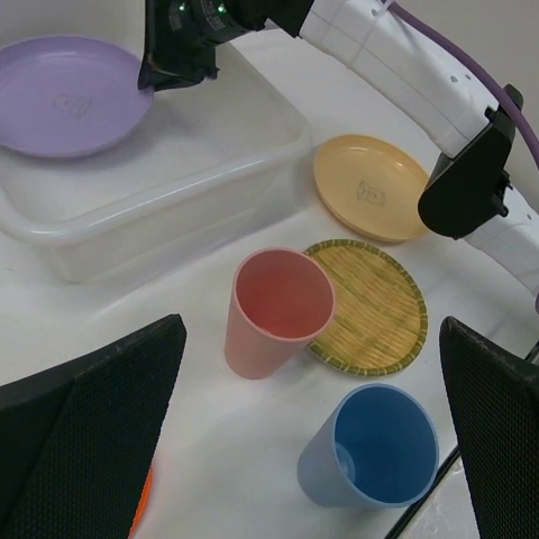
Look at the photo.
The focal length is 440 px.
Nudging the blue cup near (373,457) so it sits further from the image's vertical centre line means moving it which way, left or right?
Right
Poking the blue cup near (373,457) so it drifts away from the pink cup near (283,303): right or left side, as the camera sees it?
Left
